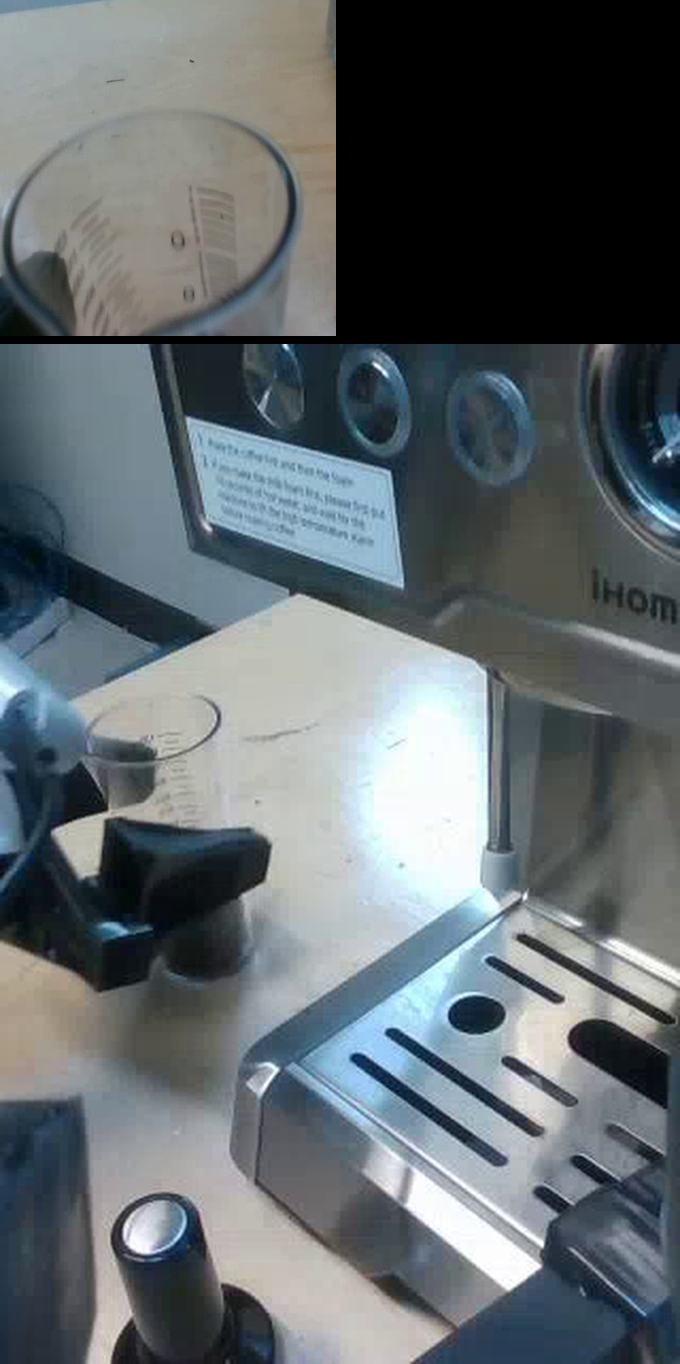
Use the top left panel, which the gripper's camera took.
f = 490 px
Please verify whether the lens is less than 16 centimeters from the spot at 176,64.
no
